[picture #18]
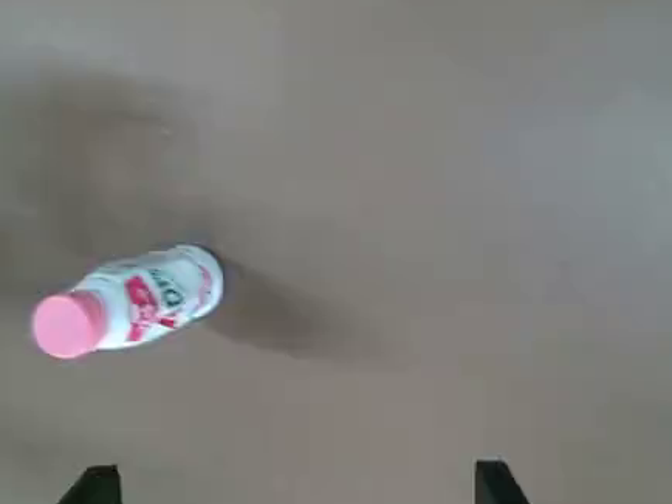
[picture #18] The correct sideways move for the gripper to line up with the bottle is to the left.
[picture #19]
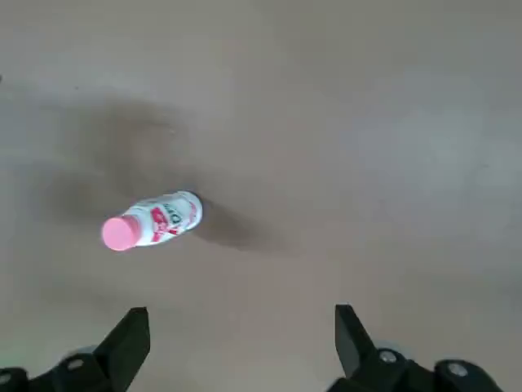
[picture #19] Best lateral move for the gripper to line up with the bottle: left.
